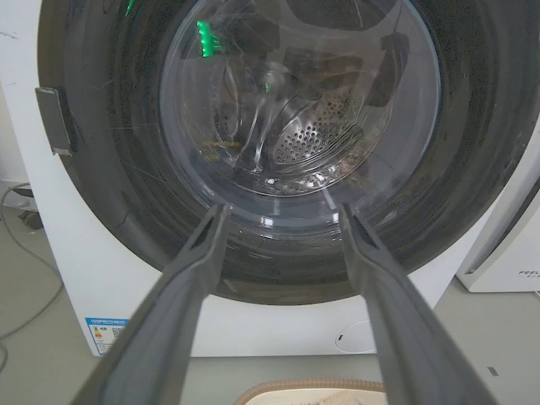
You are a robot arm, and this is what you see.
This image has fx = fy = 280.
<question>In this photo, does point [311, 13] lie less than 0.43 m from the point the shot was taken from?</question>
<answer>Yes.</answer>
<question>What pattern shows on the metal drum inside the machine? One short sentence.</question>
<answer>The metal has a pattern of small round holes.</answer>
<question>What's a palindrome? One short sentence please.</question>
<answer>A palindrome is a word or phrase that reads the same forwards and backwards, like "level".</answer>
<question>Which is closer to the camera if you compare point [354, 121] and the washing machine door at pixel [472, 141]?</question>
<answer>The washing machine door at pixel [472, 141].</answer>
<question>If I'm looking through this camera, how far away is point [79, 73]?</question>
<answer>0.246 m.</answer>
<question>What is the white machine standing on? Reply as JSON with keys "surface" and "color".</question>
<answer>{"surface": "floor", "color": "grey"}</answer>
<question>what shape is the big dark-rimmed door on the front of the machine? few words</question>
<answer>Round, like a porthole</answer>
